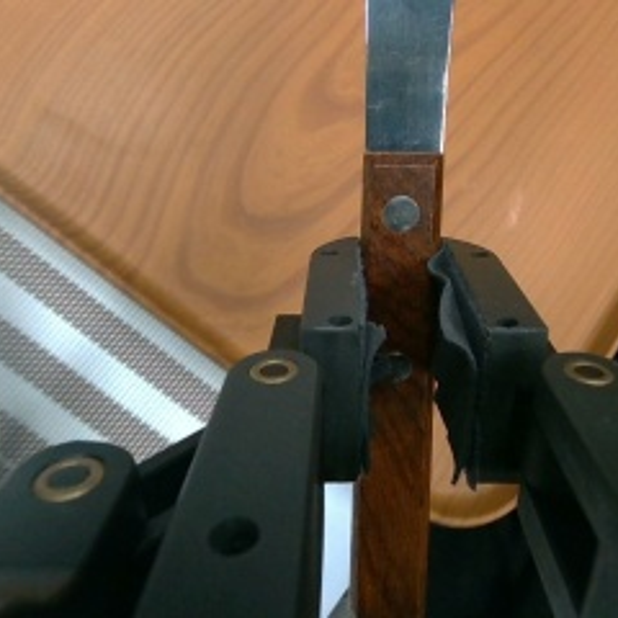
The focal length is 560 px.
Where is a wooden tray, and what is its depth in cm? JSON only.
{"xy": [153, 119], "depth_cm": 19.4}
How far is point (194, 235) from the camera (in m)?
0.193
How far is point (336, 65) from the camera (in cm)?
21.3
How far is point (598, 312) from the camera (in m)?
0.231
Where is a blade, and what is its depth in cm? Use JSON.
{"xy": [410, 132], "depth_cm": 10.3}
